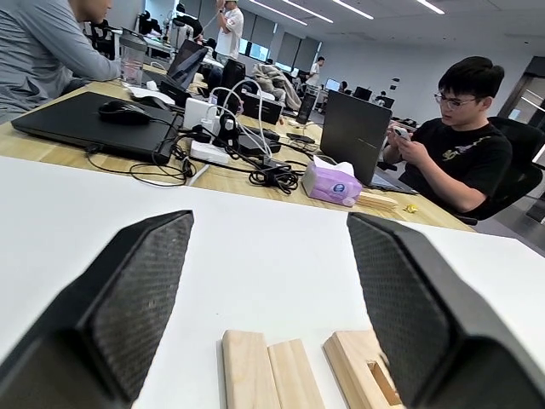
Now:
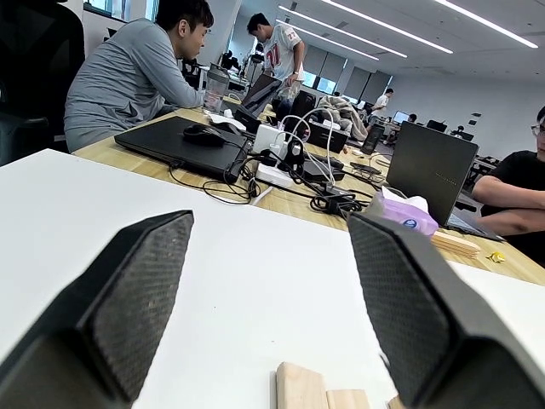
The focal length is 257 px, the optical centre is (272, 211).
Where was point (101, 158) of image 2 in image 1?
[1, 150]
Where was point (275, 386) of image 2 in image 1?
[221, 352]
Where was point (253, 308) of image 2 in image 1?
[197, 287]
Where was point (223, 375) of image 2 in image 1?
[171, 353]
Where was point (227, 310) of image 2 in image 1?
hidden
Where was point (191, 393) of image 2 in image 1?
hidden
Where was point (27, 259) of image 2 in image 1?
out of view
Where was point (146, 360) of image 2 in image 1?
on the gripper
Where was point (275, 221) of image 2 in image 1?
[213, 200]
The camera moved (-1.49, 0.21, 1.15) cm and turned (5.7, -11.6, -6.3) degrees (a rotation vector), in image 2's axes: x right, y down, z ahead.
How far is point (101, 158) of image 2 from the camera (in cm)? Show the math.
In image 1: (1, 150)
Lens distortion: small
Without the rotation = (1, 150) rotated by (-5.7, 11.6, 6.3) degrees = (102, 162)
Shift in y = 162 - 158 = 4 px, too small to triangulate
Depth ~ 47.1 cm
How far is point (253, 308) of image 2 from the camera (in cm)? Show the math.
In image 1: (197, 287)
Lens distortion: small
Without the rotation = (197, 287) rotated by (-5.7, 11.6, 6.3) degrees = (240, 306)
Shift in x = 240 - 253 = -13 px
Pixels from centre = 240 - 272 = -32 px
Depth = (focal length * move right - pixels from centre * move ahead) / shift = (257 * (-1.49) - (-32) * 1.15) / (-13) = (-382.93 - (-36.8)) / (-13) = -346.13 / (-13) = 26.6 cm
